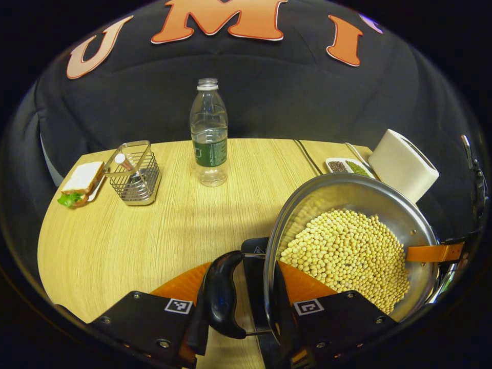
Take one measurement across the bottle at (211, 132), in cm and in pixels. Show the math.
Real size ≈ 5.8 cm
Edges: (190, 132), (227, 132)
Size in the image = 227 − 190 = 37 px
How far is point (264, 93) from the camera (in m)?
0.386
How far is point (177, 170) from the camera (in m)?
0.362
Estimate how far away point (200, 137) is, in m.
0.239
